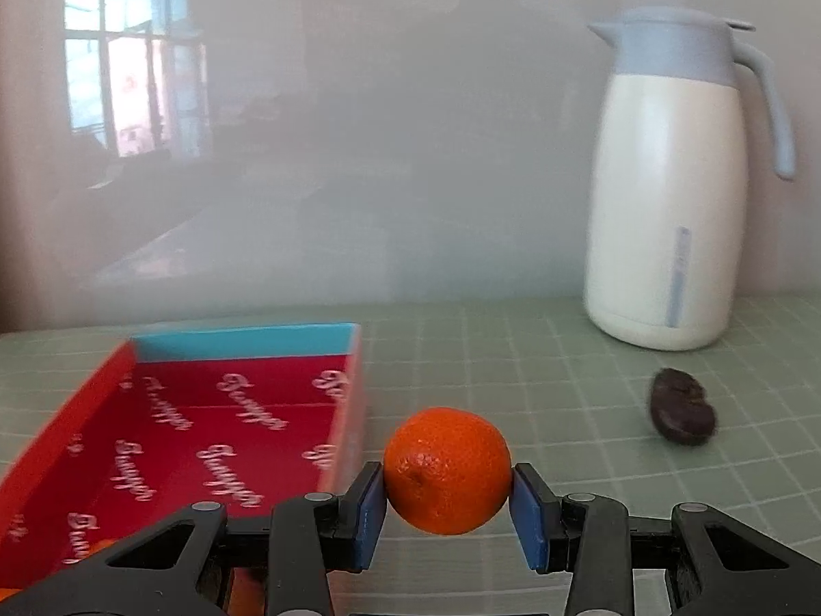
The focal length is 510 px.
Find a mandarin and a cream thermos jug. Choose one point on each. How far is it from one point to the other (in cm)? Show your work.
Mandarin: at (447, 470), depth ≈ 12.6 cm
Cream thermos jug: at (666, 188), depth ≈ 33.1 cm
Gap in the image plane ≈ 21.4 cm
Depth gap = 33.1 − 12.6 = 20.5 cm
Distance = √(gap in the image plane² + depth gap²) = √(21.4² + 20.5²) = 29.6 cm
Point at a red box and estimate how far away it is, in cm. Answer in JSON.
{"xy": [177, 427], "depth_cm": 30.8}
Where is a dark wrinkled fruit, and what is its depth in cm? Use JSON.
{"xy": [683, 415], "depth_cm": 27.6}
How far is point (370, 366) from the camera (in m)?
0.385
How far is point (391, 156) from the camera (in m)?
0.444
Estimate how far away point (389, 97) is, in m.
0.419
